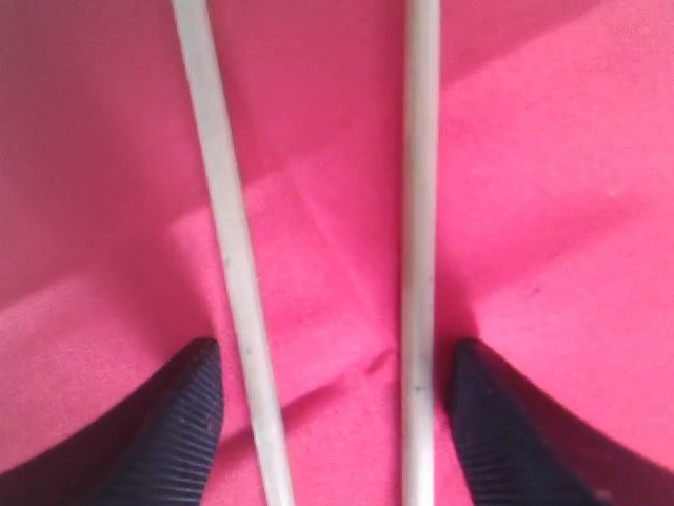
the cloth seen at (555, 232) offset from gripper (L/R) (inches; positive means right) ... 1.8
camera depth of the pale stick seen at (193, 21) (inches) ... 4.3
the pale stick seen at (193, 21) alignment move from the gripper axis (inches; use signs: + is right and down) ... [-1.2, -3.0]
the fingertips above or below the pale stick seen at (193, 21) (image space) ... below
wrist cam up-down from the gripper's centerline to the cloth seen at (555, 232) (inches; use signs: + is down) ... -1.3
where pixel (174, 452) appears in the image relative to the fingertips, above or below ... below
